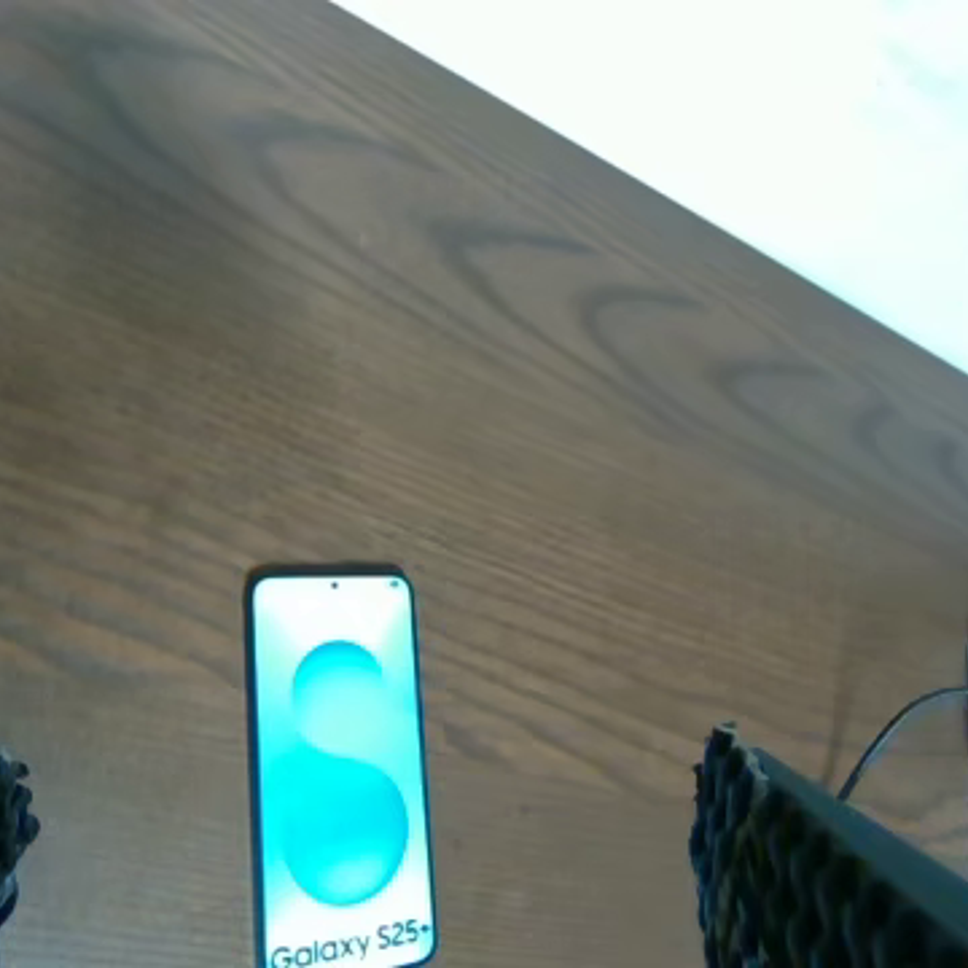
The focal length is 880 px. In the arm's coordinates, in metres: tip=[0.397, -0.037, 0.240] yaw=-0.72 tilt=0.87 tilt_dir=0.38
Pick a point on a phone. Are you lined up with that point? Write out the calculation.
Phone: pixel (334, 643)
Going straight down, the gripper lands at: (23, 757)
Offset right in the image ≈ 0.114 m
Offset up in the image ≈ 0.046 m
Image right, in the arm's axes = (cos(yaw), sin(yaw)) = (cos(-0.72), sin(-0.72)) = (0.752, -0.659)
Image up, in the arm's axes = (-sin(yaw), cos(yaw)) = (0.659, 0.752)
Move = offset right × image right + offset up × image up = 0.114 × (0.752, -0.659) + 0.046 × (0.659, 0.752) = (0.116, -0.041) m
New position = tip + move = (0.397, -0.037) + (0.116, -0.041) = (0.513, -0.078) m
Length of the move = √(0.116² + (-0.041)²) = 0.123 m
Lined up (within 0.02 m)? 0.123 ≥ 0.02, so no
